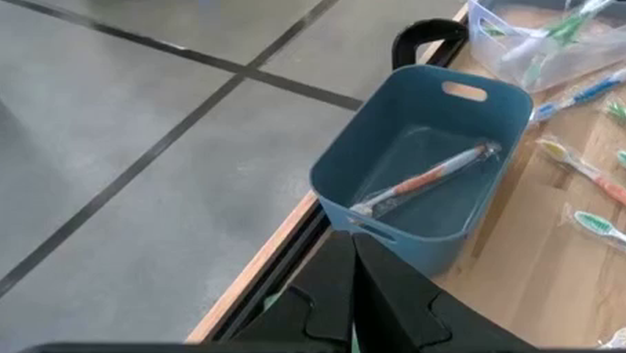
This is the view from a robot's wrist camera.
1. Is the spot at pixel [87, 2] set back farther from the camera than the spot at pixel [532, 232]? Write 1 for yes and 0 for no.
1
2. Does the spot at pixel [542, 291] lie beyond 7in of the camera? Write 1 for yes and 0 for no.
1
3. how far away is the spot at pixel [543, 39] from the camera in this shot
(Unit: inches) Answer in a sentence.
The scene depth at the spot at pixel [543, 39] is 20.9in.
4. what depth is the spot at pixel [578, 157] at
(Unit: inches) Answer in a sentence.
The spot at pixel [578, 157] is at a depth of 17.6in.
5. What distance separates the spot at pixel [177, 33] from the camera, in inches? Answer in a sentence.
Relative to the camera, the spot at pixel [177, 33] sits at a depth of 102.8in.
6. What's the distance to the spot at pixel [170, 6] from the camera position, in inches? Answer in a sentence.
The scene depth at the spot at pixel [170, 6] is 113.0in.
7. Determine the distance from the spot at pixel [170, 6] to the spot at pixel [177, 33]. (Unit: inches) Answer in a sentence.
distance from the spot at pixel [170, 6] to the spot at pixel [177, 33] is roughly 15.3in
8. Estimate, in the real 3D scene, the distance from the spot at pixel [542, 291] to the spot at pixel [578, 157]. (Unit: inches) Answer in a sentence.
The spot at pixel [542, 291] and the spot at pixel [578, 157] are 6.4in apart.
